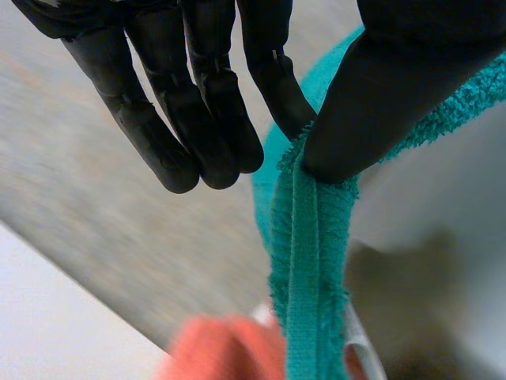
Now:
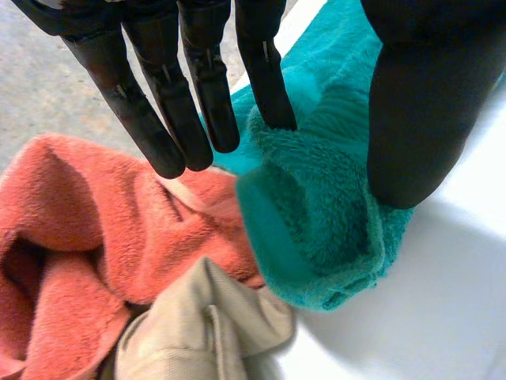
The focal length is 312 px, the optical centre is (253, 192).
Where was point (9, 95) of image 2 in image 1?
[172, 204]
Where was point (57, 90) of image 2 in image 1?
[207, 201]
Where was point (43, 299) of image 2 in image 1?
out of view
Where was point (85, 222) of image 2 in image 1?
out of view
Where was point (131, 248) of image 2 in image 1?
out of view
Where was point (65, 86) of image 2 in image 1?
[213, 198]
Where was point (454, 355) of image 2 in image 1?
out of view
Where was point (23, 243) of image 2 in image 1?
out of view
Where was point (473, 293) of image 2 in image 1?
out of view
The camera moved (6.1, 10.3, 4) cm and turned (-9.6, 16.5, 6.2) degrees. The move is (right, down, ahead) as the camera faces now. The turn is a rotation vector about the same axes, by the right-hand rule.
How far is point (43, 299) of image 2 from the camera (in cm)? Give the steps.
Same point in image 1: out of view, so can't triangulate
Estimated depth ≈ 18.1 cm
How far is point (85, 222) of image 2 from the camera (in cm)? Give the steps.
Same point in image 1: out of view, so can't triangulate
Estimated depth ≈ 21.7 cm
